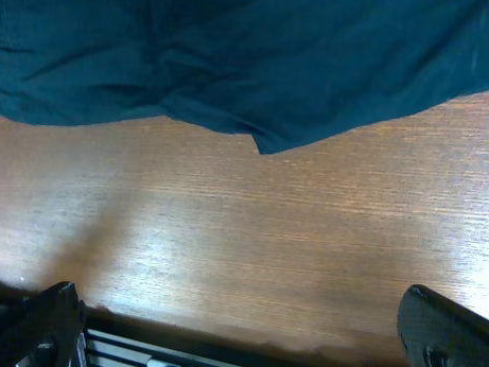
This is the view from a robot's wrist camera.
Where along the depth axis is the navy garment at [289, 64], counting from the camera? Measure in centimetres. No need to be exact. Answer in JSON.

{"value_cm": 23}

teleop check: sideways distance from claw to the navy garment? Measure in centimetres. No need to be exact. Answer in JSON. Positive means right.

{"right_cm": 3}

